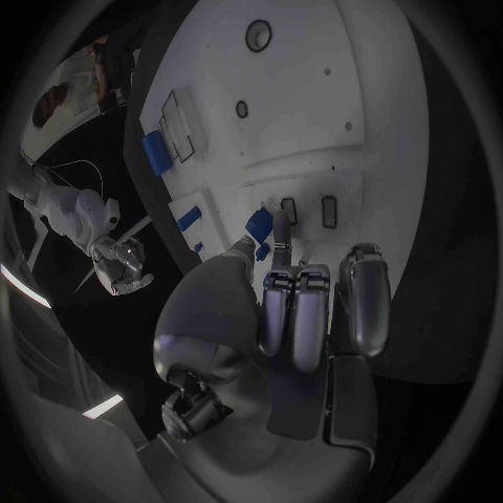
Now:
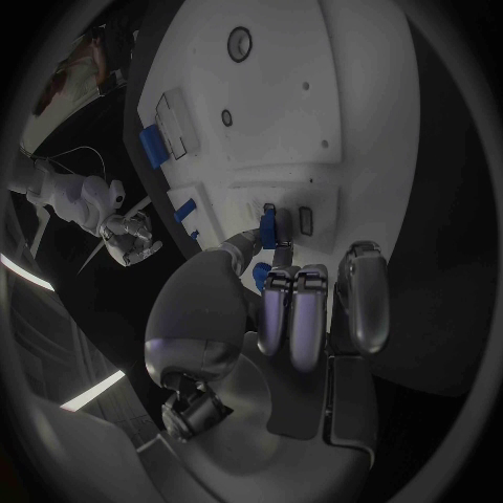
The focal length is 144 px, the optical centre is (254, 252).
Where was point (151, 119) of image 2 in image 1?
[155, 125]
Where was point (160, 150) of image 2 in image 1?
[164, 156]
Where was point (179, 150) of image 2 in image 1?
[186, 151]
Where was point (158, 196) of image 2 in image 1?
[158, 211]
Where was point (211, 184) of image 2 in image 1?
[218, 188]
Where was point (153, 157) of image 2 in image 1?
[156, 164]
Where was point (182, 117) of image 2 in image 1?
[190, 116]
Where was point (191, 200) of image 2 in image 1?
[195, 208]
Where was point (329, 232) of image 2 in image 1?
[354, 221]
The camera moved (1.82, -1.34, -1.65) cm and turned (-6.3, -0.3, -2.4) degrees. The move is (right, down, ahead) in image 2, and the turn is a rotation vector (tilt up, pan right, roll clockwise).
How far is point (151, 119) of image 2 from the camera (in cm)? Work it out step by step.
Match in image 1: (155, 125)
Lens distortion: too large to triangulate
Depth ≈ 17.5 cm
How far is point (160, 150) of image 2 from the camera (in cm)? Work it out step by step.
Match in image 1: (164, 156)
Lens distortion: too large to triangulate
Depth ≈ 19.3 cm
